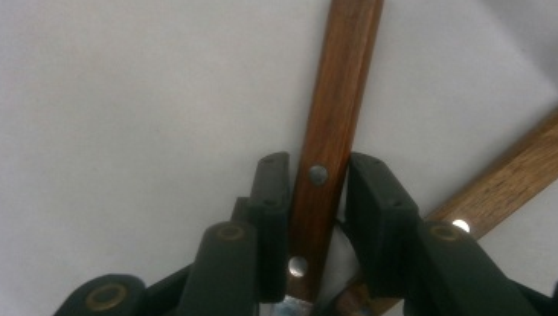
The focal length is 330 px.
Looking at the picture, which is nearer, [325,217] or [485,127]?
[325,217]

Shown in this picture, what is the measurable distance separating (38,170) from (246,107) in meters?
0.073

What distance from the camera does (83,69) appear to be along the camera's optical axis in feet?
0.374

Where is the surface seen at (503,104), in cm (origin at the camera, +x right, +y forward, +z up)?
(7.8, 11.1, 1.8)

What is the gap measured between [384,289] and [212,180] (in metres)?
0.065

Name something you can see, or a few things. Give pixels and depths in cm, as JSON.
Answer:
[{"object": "wooden knife handle", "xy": [334, 101], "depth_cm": 8.5}]

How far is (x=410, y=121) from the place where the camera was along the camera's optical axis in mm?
112

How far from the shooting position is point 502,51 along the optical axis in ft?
0.366

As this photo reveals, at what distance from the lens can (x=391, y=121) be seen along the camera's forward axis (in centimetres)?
11.2

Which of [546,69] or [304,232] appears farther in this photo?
[546,69]

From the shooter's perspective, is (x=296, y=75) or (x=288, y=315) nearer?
(x=288, y=315)

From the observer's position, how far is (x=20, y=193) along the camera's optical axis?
0.373ft

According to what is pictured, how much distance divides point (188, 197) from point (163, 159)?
15 millimetres

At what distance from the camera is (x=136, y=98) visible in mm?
114

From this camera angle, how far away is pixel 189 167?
0.371 feet

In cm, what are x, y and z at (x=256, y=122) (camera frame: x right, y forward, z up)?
(-0.7, 11.3, 1.2)

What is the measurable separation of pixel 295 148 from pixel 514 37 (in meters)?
0.086

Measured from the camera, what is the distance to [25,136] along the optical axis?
0.114 metres
